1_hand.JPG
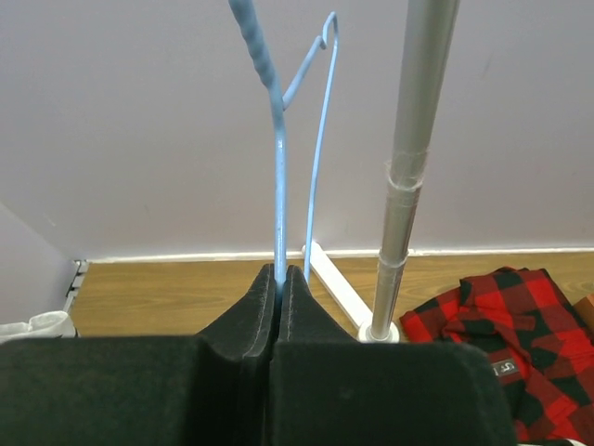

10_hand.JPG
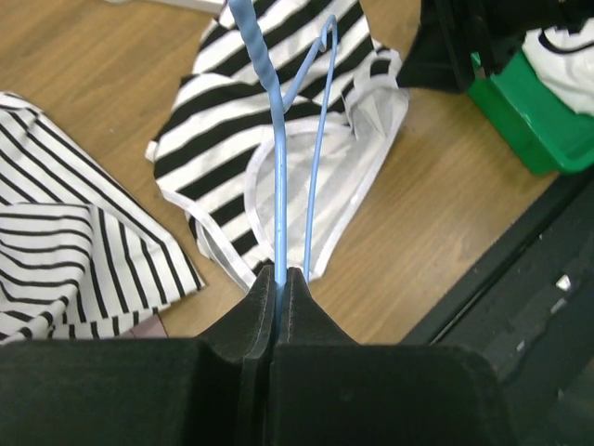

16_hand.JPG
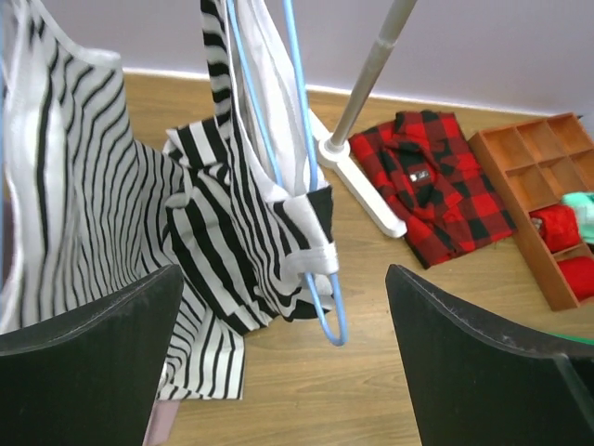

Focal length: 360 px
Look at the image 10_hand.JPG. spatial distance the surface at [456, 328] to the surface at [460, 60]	26.8 cm.
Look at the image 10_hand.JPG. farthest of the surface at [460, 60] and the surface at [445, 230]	The surface at [445, 230].
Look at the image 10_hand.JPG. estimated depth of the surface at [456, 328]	39.2 cm.
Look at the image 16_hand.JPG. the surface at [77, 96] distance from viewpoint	30.4 cm.
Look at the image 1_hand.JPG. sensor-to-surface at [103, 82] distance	38.8 cm.
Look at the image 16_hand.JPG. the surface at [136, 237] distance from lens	44.4 cm.
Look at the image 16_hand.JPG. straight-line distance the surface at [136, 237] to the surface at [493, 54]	67.6 cm.
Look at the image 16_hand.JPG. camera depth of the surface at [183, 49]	61.2 cm.
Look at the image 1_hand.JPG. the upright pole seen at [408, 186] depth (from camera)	22.5 cm.
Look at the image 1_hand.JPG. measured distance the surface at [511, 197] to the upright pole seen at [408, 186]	35.8 cm.
